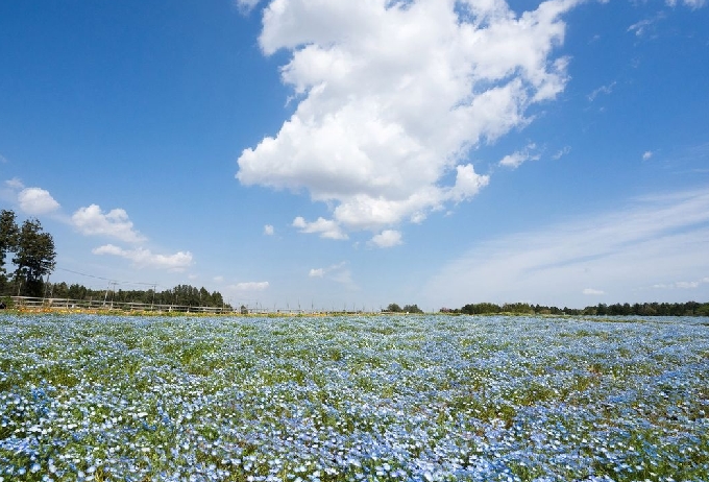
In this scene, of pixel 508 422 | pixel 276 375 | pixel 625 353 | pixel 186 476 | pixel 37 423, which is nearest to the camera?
pixel 186 476

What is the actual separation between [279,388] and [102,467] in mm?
4876

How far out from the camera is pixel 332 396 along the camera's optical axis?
392 inches

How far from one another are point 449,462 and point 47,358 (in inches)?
457

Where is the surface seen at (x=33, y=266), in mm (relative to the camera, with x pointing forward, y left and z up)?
(75563, 63359, -5224)

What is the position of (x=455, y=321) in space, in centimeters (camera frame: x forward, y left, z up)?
(3514, -878, -719)

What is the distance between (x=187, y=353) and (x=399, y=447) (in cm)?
989

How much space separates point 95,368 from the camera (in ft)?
35.4

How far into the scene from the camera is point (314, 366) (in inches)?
523

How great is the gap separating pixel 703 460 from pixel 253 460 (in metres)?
8.08

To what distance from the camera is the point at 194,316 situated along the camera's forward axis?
129 ft

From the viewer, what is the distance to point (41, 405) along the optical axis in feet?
25.0

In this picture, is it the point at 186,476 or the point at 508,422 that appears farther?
the point at 508,422

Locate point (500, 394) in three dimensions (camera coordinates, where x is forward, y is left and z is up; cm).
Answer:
(1127, -409, -434)

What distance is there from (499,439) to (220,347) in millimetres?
10833

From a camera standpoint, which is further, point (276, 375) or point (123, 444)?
point (276, 375)

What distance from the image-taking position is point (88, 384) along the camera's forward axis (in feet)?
30.3

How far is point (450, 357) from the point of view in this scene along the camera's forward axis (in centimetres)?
1621

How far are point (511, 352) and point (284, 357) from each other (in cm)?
1007

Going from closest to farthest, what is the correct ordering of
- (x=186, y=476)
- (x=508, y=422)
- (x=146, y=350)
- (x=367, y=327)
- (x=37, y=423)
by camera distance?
(x=186, y=476), (x=37, y=423), (x=508, y=422), (x=146, y=350), (x=367, y=327)

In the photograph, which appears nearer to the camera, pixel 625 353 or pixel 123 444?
pixel 123 444

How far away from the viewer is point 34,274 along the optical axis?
76047 mm

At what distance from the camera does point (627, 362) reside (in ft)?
53.1
